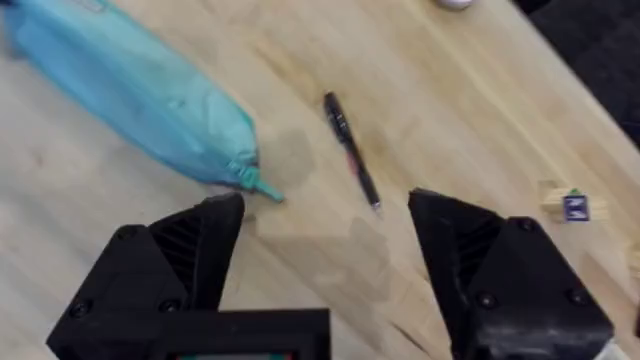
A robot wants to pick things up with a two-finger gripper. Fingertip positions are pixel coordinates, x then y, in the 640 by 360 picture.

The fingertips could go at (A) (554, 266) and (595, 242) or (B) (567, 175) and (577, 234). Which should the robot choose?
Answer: B

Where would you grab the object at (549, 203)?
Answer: [[567, 231], [576, 182]]

